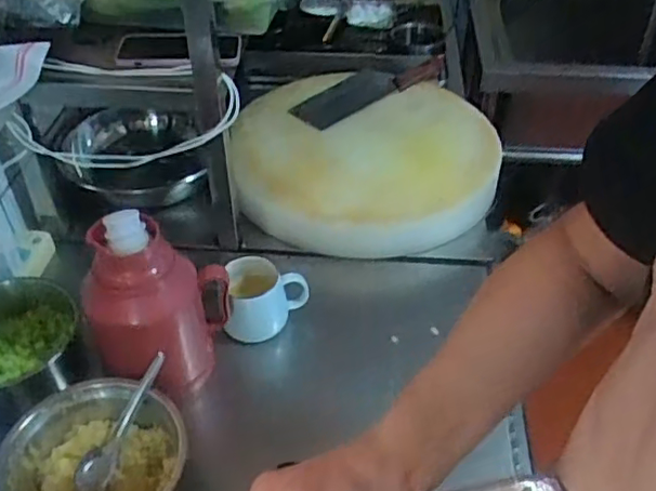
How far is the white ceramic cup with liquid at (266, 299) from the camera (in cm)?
87.6
